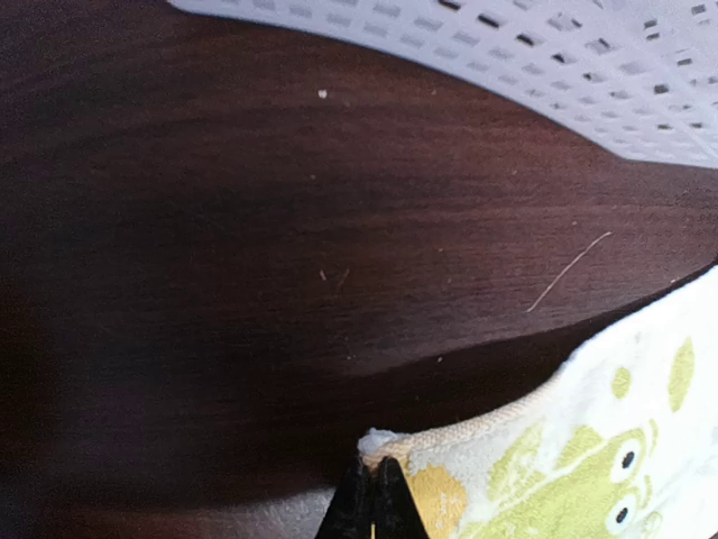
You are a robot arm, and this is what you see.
From where the picture was taken, the spot at (429, 381) is about 115 millimetres away.
The depth of the spot at (459, 362) is 118 millimetres.
The difference in camera distance, the spot at (560, 472) minus the spot at (186, 52), is 30 millimetres.
